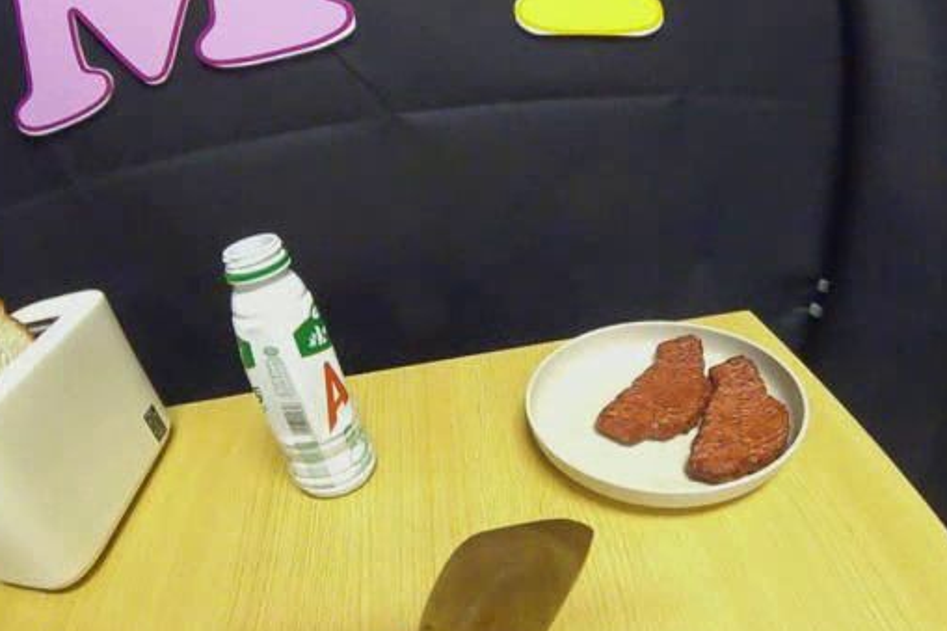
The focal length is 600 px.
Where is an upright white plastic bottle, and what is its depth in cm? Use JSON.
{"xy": [296, 369], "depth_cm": 35.9}
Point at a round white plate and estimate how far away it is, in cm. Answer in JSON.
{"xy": [583, 404], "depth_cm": 44.1}
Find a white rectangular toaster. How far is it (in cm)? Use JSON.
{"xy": [30, 443], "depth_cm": 33.0}
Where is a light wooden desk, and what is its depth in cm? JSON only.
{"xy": [860, 630], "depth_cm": 23.5}
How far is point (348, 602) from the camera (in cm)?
32.9
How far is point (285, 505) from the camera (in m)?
0.42
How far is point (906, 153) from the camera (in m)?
0.51
